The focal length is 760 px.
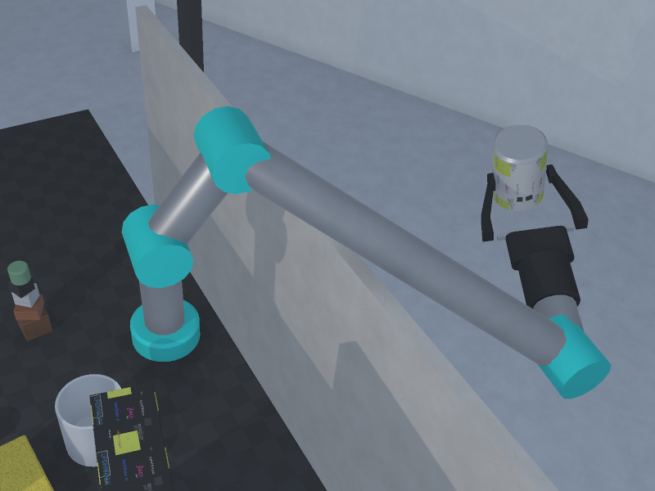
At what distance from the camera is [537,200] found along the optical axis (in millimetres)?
1090

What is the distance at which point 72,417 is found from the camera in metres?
0.888

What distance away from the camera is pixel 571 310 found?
0.908m

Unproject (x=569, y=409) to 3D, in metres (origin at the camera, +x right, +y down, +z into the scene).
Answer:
(0.656, 0.445, 2.055)

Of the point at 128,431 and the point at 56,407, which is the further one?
the point at 56,407

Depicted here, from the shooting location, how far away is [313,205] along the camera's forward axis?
0.832 meters

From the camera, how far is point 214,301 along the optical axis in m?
1.448

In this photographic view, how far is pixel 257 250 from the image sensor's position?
1.151m

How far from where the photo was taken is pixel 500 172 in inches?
41.37

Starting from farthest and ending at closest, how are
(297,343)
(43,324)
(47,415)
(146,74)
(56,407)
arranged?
(146,74), (297,343), (43,324), (47,415), (56,407)

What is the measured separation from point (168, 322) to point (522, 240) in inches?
18.48

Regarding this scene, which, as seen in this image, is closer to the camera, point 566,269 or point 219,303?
point 566,269

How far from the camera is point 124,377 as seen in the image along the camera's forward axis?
959mm

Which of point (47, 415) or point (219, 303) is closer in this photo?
point (47, 415)

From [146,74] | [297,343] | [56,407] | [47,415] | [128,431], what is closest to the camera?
[128,431]

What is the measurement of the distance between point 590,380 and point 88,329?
0.640 m

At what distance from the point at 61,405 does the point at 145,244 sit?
0.204 metres

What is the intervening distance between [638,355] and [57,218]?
5.674ft

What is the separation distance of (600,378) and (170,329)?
1.731 feet

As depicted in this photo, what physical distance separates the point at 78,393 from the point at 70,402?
0.013 m

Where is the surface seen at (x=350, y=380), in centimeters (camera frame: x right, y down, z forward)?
(3.0, 17.7, 99.4)

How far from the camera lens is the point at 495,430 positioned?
0.742m

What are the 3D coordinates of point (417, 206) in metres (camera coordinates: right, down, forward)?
(0.314, -0.135, 2.628)
